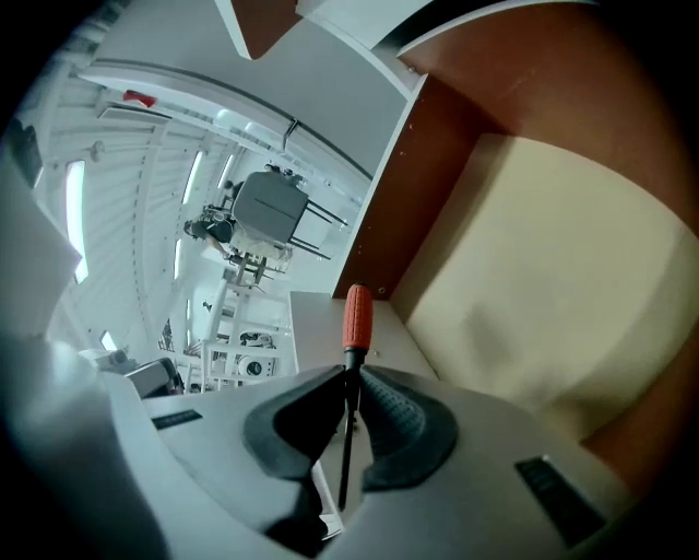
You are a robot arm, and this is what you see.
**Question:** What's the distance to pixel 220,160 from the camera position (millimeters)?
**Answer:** Roughly 3505 mm

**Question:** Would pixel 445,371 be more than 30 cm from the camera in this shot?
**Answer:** No

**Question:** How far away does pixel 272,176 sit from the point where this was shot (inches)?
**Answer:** Roughly 35.8 in

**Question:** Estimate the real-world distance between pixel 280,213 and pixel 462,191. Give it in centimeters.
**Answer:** Roughly 113.9 cm

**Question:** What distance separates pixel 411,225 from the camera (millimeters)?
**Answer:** Roughly 188 mm

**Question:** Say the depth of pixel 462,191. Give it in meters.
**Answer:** Roughly 0.165 m

